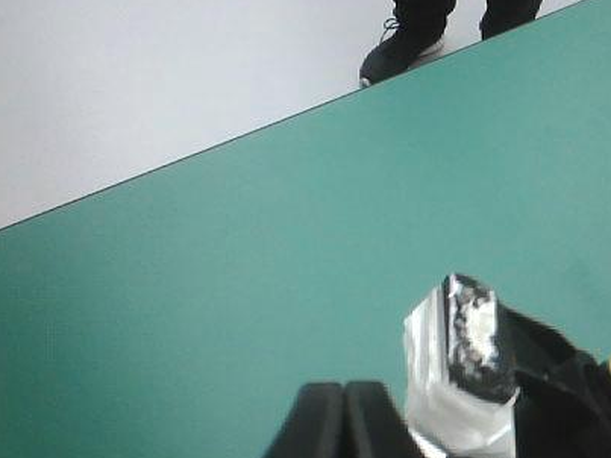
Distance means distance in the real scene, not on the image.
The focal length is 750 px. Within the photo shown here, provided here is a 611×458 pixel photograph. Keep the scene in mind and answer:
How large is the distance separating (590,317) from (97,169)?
4.538 feet

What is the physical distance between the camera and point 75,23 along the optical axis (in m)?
2.051

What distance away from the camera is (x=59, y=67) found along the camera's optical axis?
195.2 centimetres

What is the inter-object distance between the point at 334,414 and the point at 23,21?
2.184m

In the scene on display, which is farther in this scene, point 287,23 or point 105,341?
point 287,23

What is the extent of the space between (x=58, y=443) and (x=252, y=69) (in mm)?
1487

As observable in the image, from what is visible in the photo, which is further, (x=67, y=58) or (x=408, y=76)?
(x=67, y=58)

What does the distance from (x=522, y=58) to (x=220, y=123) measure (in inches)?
45.54

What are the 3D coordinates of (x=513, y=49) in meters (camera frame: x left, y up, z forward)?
(-0.204, 0.176, 0.730)

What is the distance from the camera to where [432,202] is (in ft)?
2.066

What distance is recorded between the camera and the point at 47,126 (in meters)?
1.829

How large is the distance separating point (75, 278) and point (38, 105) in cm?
138.8

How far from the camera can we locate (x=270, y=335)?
1.859 ft

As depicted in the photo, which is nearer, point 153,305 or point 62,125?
point 153,305

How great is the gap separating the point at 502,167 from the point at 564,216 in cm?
7.0

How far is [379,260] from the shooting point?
0.599 metres

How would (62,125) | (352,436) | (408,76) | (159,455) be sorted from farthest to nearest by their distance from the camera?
(62,125) → (408,76) → (159,455) → (352,436)

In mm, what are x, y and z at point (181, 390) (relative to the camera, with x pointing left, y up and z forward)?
(90, -117, 547)

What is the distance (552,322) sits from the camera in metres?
0.555

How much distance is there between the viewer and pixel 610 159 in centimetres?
64.2

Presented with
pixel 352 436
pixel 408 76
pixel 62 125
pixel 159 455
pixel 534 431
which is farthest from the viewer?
pixel 62 125

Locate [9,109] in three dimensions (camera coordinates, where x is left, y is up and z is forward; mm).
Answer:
(715, 289, 1873)

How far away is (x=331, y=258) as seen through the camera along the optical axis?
1.981ft
